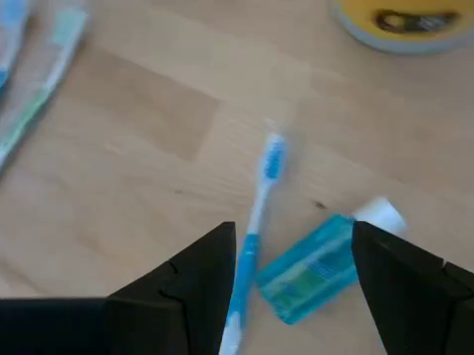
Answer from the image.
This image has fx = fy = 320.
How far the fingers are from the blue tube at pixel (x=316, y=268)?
88 mm.
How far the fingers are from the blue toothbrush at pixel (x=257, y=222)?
102 mm.
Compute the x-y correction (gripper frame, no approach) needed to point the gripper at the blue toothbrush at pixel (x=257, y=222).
Left by 15 mm, then down by 44 mm.
